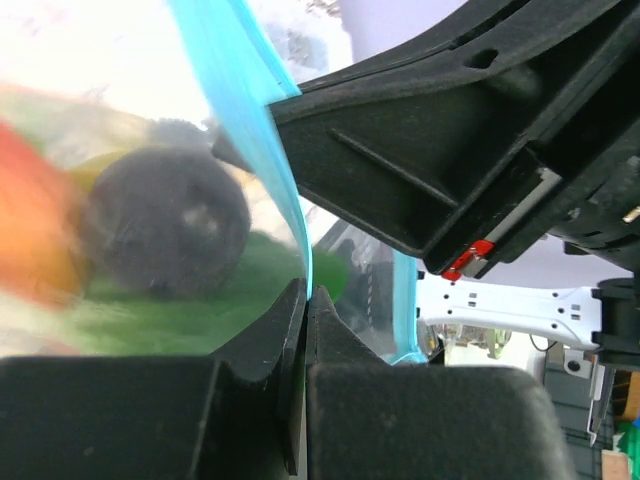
depth reading for pixel (596, 157): 10.9 centimeters
pixel (338, 125) range from camera: 11.9 centimeters
depth of pixel (53, 364): 3.4 centimeters
pixel (53, 364) → pixel (223, 405) length: 1.7 centimeters
